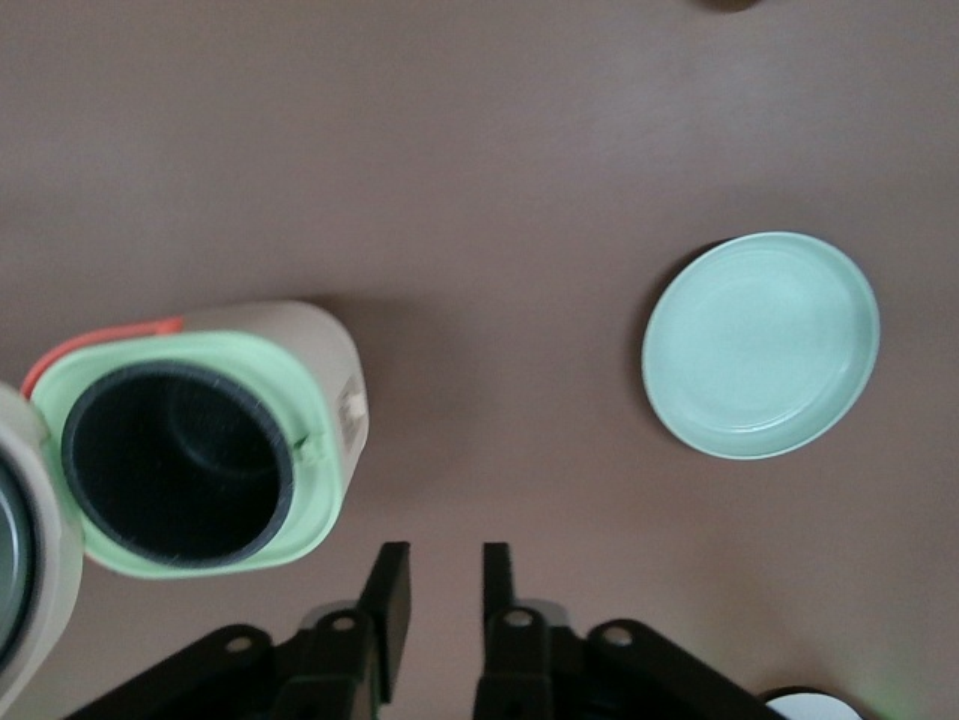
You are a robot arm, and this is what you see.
### How wide is the plate at pixel <760, 344>, so I know how far to open the claw? Tell me briefly.
8.0 inches or so.

### How far away does the plate at pixel <760, 344> sit from the point where this was shot? Tell me briefly.
The plate at pixel <760, 344> sits about 19.8 inches away.

